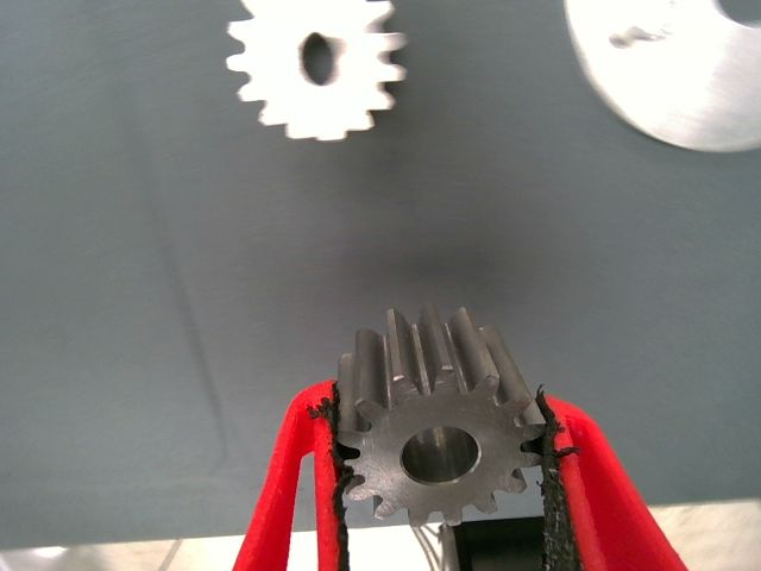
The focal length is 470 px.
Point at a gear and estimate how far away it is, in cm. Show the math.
Pixel: (440, 416)
Edges: (340, 415), (541, 415)
Span in the image = 541 - 340 = 201 px
True span ≈ 3.7 cm
Depth = focal length * true span / span in the image = 470 * 3.7 / 201 = 8.7 cm
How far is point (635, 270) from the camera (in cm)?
22.0
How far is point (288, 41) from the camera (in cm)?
14.3
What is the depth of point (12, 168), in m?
0.187
